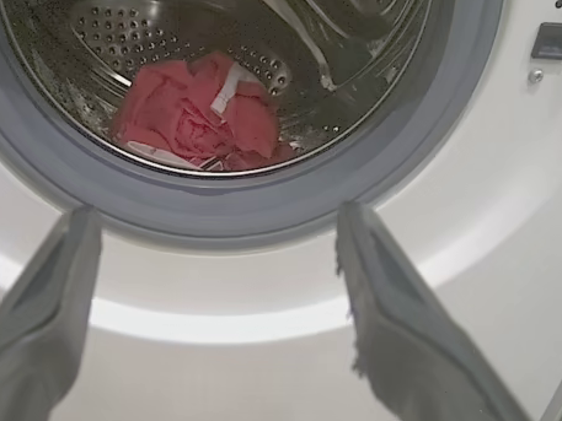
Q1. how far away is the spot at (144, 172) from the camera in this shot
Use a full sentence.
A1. From where the picture was taken, the spot at (144, 172) is about 478 millimeters away.

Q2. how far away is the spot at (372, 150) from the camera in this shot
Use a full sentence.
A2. From where the picture was taken, the spot at (372, 150) is about 416 millimeters away.

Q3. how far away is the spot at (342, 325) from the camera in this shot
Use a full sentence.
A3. From where the picture was taken, the spot at (342, 325) is about 477 millimeters away.

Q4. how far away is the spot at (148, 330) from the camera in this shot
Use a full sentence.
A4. From where the picture was taken, the spot at (148, 330) is about 477 millimeters away.

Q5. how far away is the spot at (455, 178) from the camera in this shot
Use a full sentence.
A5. From where the picture was taken, the spot at (455, 178) is about 418 millimeters away.

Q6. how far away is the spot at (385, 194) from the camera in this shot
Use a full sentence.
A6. From where the picture was taken, the spot at (385, 194) is about 429 millimeters away.

